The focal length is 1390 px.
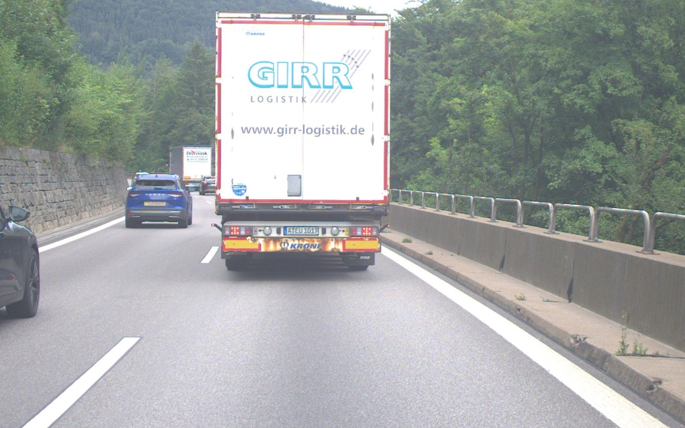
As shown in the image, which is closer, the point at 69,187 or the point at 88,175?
the point at 69,187

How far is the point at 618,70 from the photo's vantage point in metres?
38.3

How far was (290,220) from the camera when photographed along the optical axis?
23277mm

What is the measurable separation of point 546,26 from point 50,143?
14.7m

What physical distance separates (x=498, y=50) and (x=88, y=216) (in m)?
14.1

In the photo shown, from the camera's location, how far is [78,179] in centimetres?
4393

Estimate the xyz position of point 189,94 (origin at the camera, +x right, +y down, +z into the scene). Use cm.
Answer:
(-215, -166, 1949)

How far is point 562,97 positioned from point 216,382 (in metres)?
30.3

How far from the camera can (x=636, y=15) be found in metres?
38.3

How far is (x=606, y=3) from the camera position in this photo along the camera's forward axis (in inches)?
1671

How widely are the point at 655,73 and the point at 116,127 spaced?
27.4 m

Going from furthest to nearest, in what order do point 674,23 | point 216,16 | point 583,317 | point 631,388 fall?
1. point 674,23
2. point 216,16
3. point 583,317
4. point 631,388

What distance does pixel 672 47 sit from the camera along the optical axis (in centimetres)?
4024

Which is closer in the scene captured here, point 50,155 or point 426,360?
point 426,360

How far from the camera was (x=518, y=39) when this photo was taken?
40038 mm

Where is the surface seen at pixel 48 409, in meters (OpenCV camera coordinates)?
(-1.97, 1.30, 9.33)

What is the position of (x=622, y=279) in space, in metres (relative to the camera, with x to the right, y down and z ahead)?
(2.80, 0.65, 13.88)

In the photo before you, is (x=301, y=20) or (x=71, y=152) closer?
(x=301, y=20)

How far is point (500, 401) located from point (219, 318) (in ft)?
20.6

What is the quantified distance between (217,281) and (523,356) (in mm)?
9506

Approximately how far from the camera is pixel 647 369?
1051cm

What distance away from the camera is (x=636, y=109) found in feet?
127

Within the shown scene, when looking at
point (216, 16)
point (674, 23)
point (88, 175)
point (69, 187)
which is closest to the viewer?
point (216, 16)
